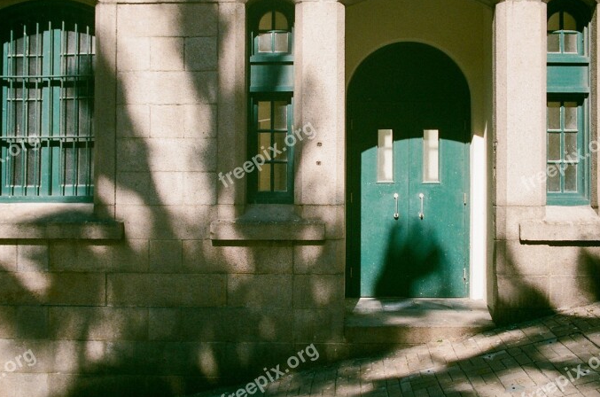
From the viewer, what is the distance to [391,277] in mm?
7876

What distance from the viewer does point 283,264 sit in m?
6.51

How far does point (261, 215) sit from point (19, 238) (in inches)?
112

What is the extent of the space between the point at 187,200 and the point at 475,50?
4.40m

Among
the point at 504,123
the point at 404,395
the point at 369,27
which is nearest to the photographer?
the point at 404,395

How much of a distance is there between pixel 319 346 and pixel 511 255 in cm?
243

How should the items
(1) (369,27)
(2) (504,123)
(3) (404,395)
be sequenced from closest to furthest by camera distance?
(3) (404,395) → (2) (504,123) → (1) (369,27)

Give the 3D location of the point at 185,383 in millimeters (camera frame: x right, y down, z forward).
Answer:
(-1319, 2129, 6561)

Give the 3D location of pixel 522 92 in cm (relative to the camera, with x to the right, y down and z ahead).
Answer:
(253, -121, 646)

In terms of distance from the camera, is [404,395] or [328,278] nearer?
[404,395]

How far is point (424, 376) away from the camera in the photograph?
5.75 meters

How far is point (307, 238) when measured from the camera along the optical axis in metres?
6.41

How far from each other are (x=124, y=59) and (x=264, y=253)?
2798 millimetres

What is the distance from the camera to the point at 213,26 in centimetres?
654

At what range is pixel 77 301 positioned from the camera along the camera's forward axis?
6.64m

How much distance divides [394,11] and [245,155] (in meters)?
3.03

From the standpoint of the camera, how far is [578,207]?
22.2ft

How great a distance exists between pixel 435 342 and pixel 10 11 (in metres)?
6.55

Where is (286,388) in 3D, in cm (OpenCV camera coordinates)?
(-14, 203, 610)

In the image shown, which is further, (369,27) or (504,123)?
(369,27)

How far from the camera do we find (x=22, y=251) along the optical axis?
21.9 feet

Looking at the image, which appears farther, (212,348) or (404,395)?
(212,348)

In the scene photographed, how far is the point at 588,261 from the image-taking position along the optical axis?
649 centimetres
